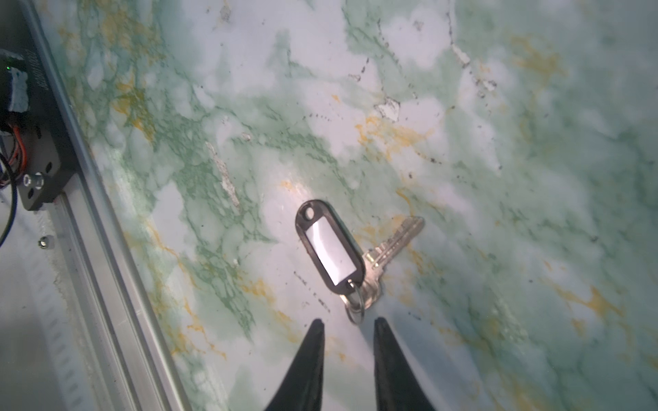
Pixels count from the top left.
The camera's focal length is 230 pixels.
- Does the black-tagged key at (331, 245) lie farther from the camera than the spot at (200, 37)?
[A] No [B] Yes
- [A] No
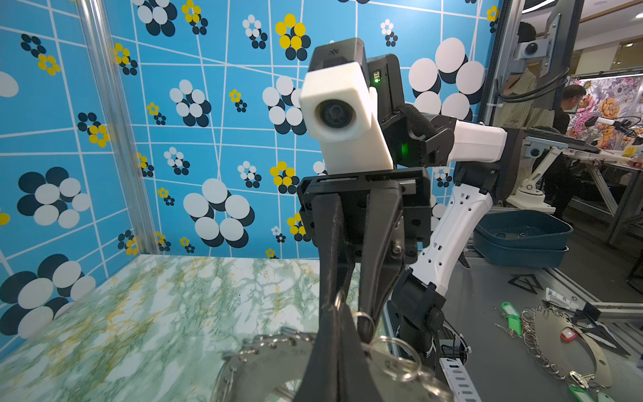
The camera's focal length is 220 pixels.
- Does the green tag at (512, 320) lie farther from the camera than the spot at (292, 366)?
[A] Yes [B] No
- [A] Yes
